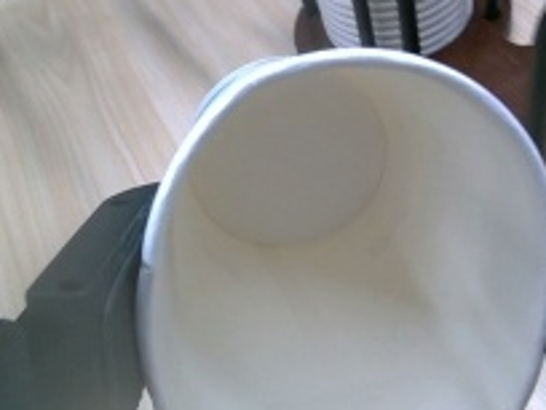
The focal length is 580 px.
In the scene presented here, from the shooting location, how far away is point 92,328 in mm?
67

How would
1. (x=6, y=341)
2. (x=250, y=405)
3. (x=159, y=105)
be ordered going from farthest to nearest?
1. (x=159, y=105)
2. (x=250, y=405)
3. (x=6, y=341)

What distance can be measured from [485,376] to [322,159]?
2.61 inches

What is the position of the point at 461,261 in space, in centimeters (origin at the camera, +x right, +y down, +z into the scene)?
(3.4, 1.0, 10.4)

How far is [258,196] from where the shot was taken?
0.147 meters

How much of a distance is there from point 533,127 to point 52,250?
221mm

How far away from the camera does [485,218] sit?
0.313ft

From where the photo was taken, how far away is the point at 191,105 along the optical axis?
1.008 ft

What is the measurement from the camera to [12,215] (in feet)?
0.986

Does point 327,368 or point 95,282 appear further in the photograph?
point 327,368

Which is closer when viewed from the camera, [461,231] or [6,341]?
[6,341]

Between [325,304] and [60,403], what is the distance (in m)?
0.066

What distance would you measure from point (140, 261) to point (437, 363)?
5.3cm

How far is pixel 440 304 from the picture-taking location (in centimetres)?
10.7

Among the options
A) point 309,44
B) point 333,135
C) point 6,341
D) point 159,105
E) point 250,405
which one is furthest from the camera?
point 159,105

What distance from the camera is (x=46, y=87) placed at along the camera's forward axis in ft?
1.162

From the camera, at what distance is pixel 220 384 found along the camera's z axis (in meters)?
0.093

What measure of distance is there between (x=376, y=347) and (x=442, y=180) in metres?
0.034

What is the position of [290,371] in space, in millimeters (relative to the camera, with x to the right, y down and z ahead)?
(3, 29, 101)

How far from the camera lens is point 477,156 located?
3.57 inches

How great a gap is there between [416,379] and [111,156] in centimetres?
23.8

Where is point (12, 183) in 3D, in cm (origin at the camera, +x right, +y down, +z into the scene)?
(-13.9, -1.2, 31.5)
